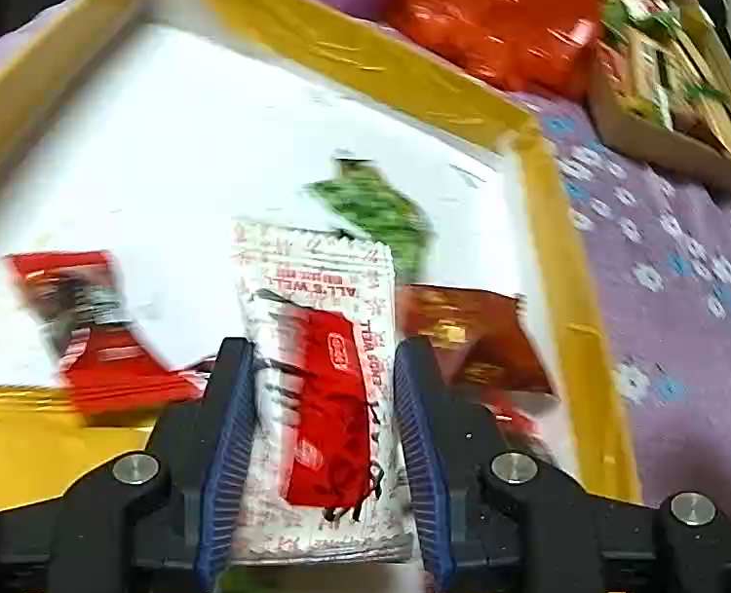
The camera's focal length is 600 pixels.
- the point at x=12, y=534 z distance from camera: 7cm
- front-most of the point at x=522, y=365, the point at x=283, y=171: the point at x=522, y=365
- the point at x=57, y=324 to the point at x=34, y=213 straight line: 5cm
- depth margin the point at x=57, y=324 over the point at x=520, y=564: 7cm
